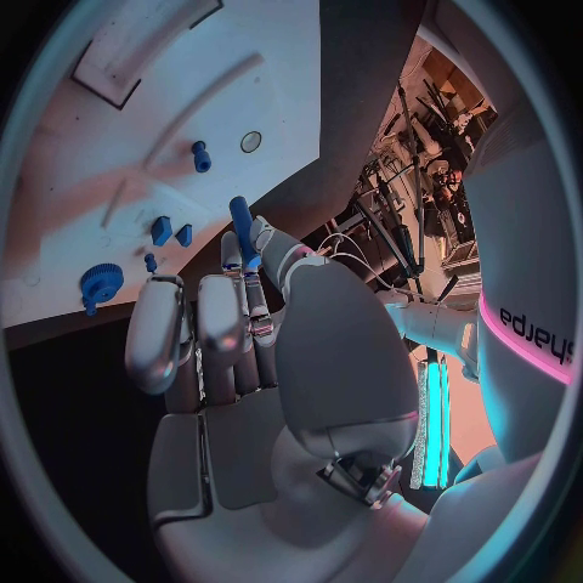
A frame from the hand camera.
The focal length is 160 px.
The surface at (188, 248) has a depth from the camera of 238 millimeters.
As far as I can tell, the surface at (298, 202) is 335 millimeters from the camera.
The depth at the surface at (288, 118) is 132 millimeters.
The surface at (326, 122) has a depth from the camera of 162 millimeters.
Measured from the camera, the surface at (194, 247) is 248 millimeters away.
Of the two, the surface at (346, 157) and the surface at (335, 205), the one nearest the camera is the surface at (346, 157).
Going straight from the surface at (335, 205) to the surface at (288, 118) covers 402 millimeters.
